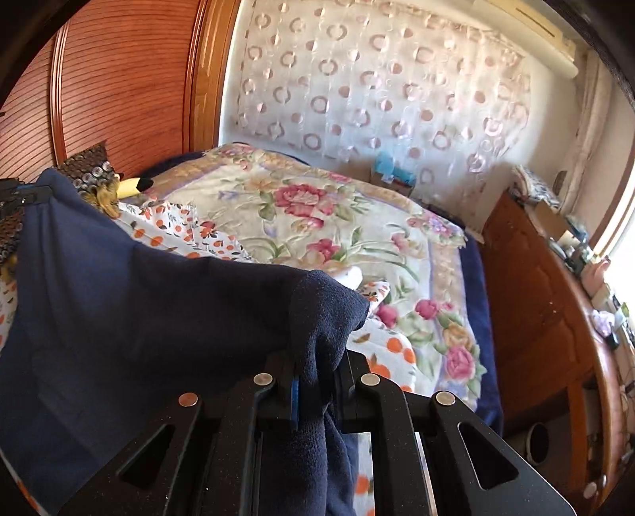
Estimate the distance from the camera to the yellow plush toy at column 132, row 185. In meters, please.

About 0.588 m.

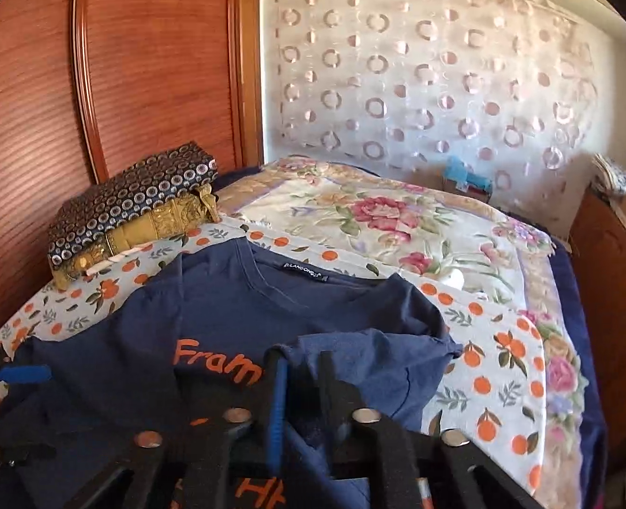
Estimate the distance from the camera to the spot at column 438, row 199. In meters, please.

About 1.169 m.

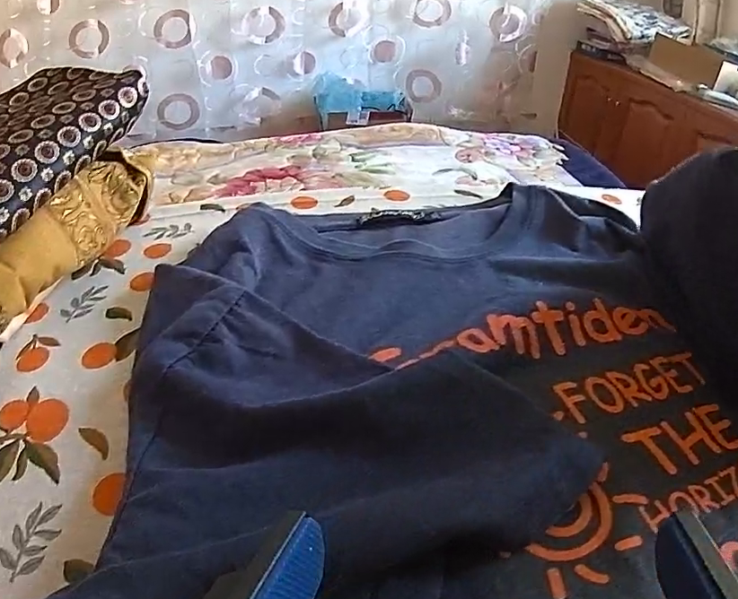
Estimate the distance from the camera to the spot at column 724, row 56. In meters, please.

About 1.480 m.

